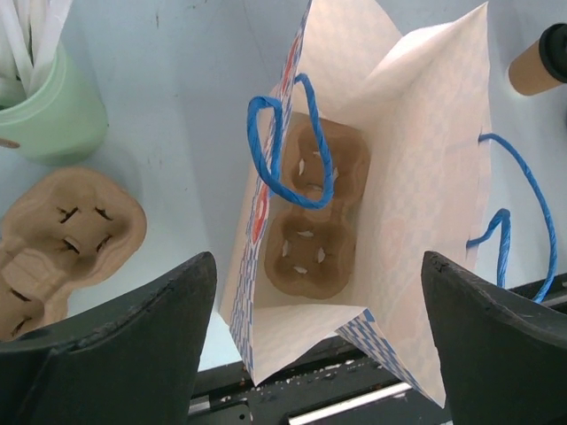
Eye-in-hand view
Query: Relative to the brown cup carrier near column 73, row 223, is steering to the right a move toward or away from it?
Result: away from
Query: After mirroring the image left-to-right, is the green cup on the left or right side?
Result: right
